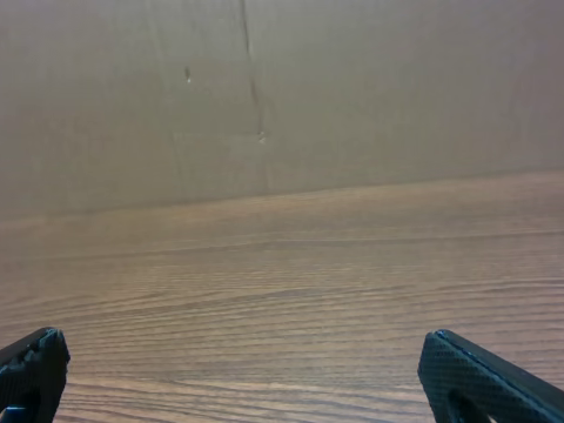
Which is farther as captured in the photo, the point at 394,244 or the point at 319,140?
the point at 319,140

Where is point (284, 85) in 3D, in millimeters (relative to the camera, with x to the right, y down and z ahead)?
(3, -191, 577)

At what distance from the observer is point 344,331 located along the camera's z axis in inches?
13.84

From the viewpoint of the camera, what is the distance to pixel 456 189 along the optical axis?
57.6cm

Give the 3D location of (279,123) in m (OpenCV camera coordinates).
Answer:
(-0.006, -0.138, 0.602)

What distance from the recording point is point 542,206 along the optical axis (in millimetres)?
505

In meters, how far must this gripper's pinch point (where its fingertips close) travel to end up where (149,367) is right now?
0.287

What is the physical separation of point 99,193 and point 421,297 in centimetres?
56.9

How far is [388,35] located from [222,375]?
0.483 m

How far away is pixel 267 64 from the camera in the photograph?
0.565 m

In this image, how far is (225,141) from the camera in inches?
24.40

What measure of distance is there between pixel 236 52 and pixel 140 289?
0.365 meters

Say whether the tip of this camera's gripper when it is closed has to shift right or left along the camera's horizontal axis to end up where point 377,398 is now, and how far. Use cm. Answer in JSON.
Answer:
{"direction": "right", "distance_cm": 8.0}

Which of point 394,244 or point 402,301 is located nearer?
point 402,301

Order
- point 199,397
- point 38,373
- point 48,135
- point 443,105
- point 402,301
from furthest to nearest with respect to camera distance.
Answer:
point 48,135, point 443,105, point 402,301, point 199,397, point 38,373

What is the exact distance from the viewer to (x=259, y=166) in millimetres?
634

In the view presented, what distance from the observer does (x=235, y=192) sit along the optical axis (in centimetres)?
65.7

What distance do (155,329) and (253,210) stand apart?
0.269 m

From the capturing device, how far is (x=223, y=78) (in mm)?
577

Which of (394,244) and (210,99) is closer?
(394,244)

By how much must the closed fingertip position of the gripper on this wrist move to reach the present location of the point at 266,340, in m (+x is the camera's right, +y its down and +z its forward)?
(-0.005, 0.084, 0.258)

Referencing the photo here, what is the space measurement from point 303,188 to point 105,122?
35.3 cm

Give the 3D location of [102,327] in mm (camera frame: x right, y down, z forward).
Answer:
(-193, 125, 392)

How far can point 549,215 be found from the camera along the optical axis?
48.3 cm

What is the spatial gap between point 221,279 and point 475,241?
29.3 centimetres

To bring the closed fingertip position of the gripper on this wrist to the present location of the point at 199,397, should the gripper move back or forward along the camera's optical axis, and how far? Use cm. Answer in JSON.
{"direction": "forward", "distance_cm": 20.8}

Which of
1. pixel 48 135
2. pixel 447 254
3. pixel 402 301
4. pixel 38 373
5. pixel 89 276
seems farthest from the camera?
pixel 48 135
